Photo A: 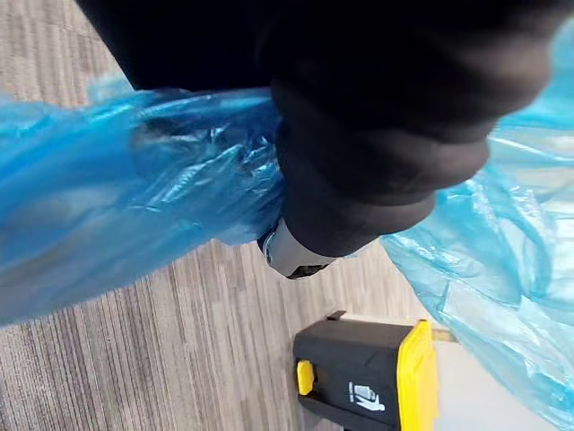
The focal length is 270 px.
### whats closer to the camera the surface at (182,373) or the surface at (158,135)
The surface at (158,135).

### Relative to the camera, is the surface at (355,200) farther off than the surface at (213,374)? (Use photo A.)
No.

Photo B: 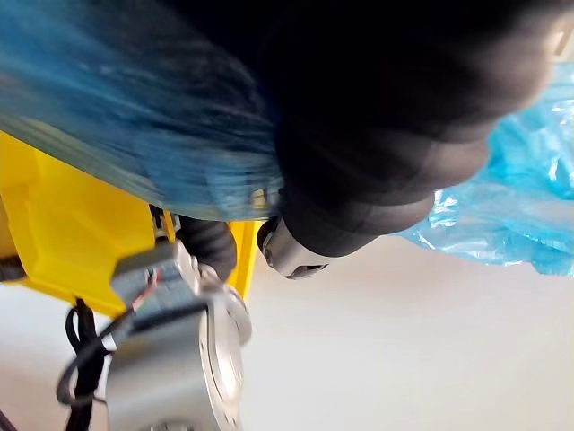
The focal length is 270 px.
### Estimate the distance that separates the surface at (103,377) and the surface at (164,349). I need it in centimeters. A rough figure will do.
10 cm.

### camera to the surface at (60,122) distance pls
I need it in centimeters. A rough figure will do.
8 cm.

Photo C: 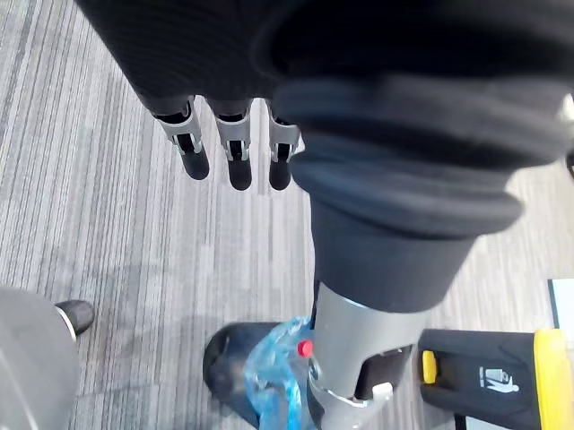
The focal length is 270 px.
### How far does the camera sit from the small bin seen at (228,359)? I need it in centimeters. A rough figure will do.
53 cm.

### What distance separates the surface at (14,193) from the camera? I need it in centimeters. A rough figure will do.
44 cm.

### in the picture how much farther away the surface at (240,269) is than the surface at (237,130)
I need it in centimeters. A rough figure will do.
51 cm.

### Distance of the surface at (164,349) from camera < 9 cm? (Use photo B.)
No.

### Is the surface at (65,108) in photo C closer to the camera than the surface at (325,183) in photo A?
No.

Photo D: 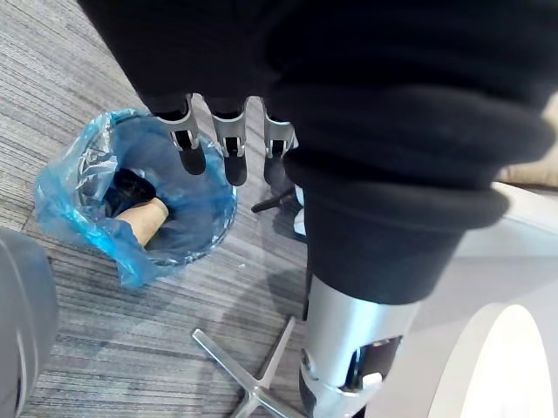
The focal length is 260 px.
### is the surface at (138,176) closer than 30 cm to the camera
No.

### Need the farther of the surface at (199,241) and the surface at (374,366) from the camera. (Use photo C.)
The surface at (199,241).

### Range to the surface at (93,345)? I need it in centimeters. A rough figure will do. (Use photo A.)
57 cm.

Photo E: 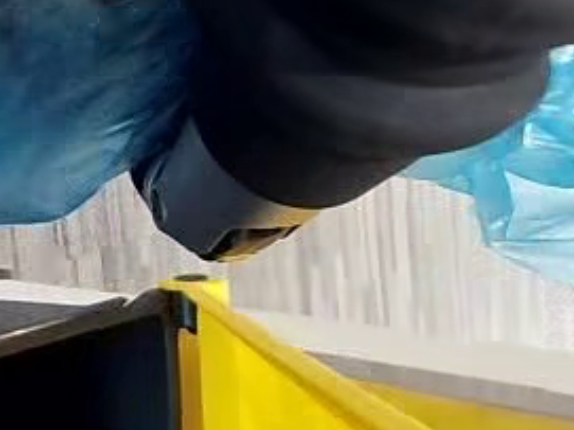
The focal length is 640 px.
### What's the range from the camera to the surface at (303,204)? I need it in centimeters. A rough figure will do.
10 cm.

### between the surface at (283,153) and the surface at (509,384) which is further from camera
The surface at (509,384).

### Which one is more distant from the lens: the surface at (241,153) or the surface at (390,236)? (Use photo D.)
The surface at (241,153).

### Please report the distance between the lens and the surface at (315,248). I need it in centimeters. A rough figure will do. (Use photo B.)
10 cm.

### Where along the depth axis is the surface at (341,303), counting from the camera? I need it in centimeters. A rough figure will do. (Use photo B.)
33 cm.

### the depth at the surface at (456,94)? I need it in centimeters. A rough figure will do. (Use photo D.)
4 cm.

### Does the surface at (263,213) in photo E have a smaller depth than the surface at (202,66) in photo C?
No.

